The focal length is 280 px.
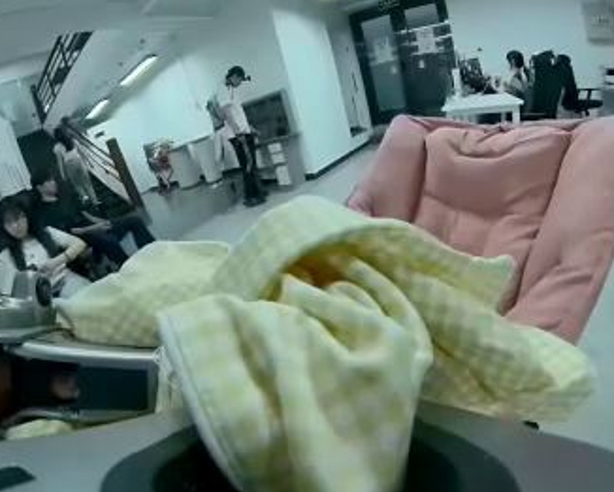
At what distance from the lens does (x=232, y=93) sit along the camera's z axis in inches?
140.92

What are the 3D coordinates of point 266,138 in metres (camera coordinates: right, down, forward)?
(-0.560, -1.475, 3.769)

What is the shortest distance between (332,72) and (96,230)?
3.999 meters

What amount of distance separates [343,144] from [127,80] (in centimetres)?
398.9

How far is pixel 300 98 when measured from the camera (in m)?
3.553

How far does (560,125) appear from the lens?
456 mm

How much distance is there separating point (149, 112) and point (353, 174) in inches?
162.22

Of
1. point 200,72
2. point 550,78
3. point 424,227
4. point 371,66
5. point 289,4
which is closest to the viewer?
point 424,227

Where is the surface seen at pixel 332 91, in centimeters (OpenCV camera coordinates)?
(39.2, -244.9, 419.1)

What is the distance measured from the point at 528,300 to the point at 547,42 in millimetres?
5313

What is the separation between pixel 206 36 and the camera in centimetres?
357.5

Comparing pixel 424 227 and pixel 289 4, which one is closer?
pixel 424 227

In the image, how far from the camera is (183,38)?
3756 millimetres

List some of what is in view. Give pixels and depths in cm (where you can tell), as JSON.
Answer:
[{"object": "cloth", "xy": [319, 379]}, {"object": "pink seat", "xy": [507, 217], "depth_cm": 55.1}]

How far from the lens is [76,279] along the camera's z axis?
135.4 cm

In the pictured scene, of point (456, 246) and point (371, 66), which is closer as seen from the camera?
point (456, 246)

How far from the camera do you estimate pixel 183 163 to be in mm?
4762

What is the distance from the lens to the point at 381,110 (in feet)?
17.005
